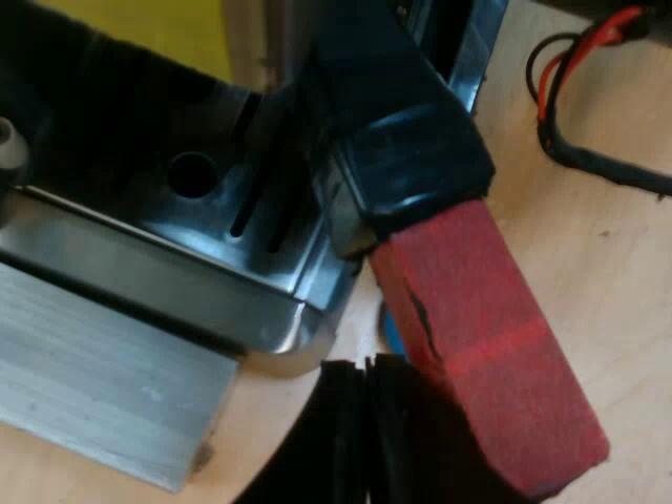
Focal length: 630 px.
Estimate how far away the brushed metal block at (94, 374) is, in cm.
21.7
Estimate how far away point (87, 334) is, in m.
0.23
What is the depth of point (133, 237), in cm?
24.2
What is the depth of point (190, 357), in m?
0.24
